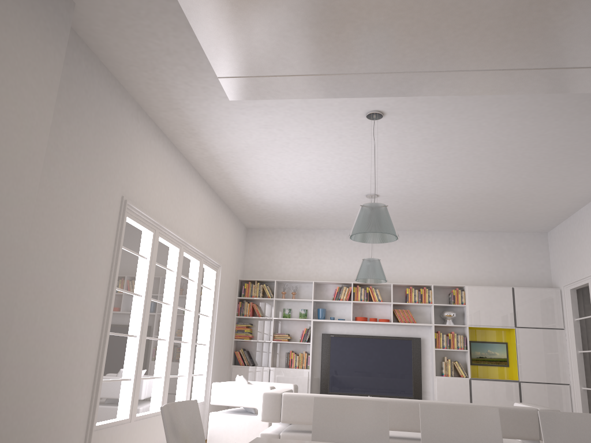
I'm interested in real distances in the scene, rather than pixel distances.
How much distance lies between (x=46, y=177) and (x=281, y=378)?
19.3 feet

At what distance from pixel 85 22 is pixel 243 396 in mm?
4376

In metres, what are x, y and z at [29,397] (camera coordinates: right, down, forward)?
(-1.80, 1.26, 3.46)

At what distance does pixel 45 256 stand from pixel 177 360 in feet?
10.2

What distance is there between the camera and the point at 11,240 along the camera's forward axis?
3.00 metres

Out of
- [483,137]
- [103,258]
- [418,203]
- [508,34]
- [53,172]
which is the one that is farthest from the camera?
[418,203]

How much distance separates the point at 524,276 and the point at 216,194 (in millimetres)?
5416

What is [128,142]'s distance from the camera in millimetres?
4860

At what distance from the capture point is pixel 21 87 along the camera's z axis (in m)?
3.08

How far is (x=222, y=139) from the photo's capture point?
227 inches

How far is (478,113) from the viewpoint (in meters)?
4.91

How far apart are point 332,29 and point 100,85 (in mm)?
2092

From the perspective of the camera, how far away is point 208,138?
5.77 meters

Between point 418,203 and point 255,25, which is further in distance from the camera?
point 418,203

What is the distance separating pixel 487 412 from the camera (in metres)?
3.13

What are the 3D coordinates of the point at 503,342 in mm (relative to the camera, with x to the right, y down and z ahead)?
(3432, 2171, 8441)

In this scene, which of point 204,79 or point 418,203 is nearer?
point 204,79

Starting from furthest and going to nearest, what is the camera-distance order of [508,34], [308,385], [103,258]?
[308,385] > [103,258] > [508,34]

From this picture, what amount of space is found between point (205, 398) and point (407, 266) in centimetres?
409

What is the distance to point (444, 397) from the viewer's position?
8.04 metres

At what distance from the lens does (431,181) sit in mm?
6747

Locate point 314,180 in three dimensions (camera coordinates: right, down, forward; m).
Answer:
(0.26, -0.41, 6.95)

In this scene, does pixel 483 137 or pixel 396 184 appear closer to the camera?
pixel 483 137
